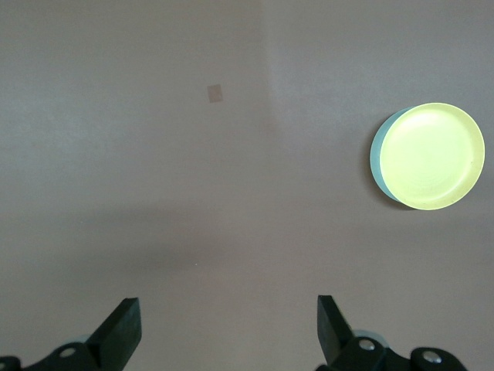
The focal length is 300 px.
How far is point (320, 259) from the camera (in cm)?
57.0
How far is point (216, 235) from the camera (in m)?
0.561
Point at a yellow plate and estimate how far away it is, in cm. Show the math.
Pixel: (433, 151)
Edge pixels: (432, 103), (432, 209)
Apparent span = 209 - 103 = 106 px
Actual span ≈ 18.5 cm
Depth = focal length · actual span / apparent span = 300 · 18.5 / 106 = 52.4 cm
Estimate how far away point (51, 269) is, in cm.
56.6
